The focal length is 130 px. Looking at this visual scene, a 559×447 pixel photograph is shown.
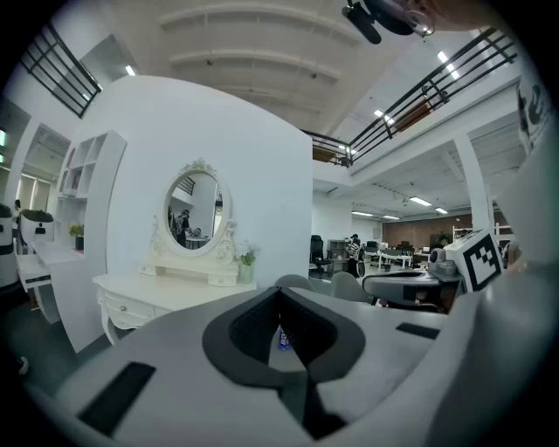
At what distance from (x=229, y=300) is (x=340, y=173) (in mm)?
3949

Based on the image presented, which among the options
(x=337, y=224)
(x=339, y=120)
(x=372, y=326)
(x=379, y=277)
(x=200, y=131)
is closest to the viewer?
(x=372, y=326)

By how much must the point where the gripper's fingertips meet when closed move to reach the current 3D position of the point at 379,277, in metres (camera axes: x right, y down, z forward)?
(0.139, 0.026, 0.050)

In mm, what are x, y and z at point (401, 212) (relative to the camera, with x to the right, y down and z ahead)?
(5330, -474, 4575)

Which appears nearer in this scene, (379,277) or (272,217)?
(379,277)

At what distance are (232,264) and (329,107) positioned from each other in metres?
4.603

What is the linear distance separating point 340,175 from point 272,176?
303.3 cm

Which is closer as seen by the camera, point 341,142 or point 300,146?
point 300,146

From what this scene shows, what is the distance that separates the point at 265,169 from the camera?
100.5cm

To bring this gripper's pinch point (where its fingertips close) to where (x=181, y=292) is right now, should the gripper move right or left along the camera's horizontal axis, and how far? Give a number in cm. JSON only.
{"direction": "left", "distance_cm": 54.0}

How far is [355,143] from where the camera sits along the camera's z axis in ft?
10.612

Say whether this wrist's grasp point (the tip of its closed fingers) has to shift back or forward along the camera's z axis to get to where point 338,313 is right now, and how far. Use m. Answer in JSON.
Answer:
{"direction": "back", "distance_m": 0.048}

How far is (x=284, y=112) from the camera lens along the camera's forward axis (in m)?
3.461

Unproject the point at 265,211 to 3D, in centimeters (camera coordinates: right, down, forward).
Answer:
(-10.4, -8.8, 98.5)

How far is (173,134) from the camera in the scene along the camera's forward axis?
0.828 meters

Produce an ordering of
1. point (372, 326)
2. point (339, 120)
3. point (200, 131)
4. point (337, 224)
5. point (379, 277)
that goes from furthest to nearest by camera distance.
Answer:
1. point (337, 224)
2. point (339, 120)
3. point (200, 131)
4. point (379, 277)
5. point (372, 326)

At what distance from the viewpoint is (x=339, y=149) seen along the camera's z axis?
11.372 ft

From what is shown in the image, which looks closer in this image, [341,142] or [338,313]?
[338,313]

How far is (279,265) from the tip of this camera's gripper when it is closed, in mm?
919

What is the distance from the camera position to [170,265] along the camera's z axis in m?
0.693

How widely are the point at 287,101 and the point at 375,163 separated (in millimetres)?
3050

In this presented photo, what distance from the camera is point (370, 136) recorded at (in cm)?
271.9

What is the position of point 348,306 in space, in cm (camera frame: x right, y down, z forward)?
(4.3, 5.2, 6.9)

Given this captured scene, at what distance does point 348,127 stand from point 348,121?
19.9 cm

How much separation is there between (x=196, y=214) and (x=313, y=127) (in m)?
4.611

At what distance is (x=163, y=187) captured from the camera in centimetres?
78.9

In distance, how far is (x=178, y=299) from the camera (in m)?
0.499
